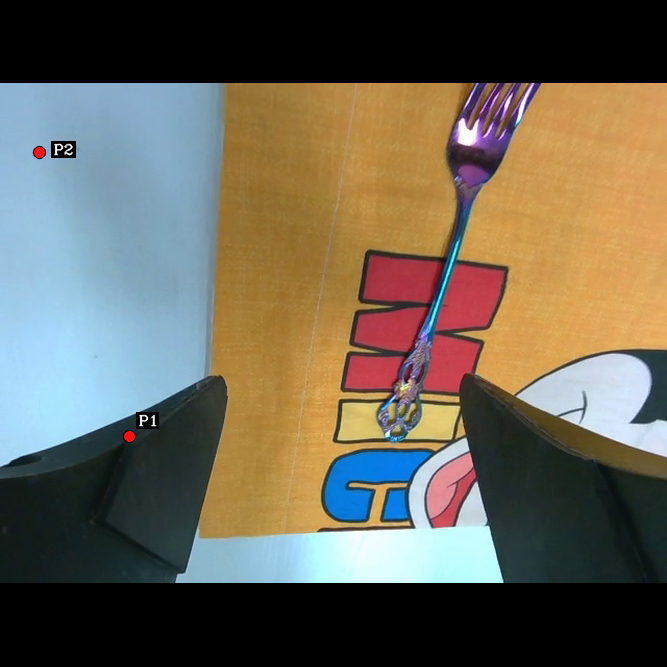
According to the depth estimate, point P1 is 9 centimetres from the camera.
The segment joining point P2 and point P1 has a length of 12 centimetres.
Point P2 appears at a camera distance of 15 centimetres.
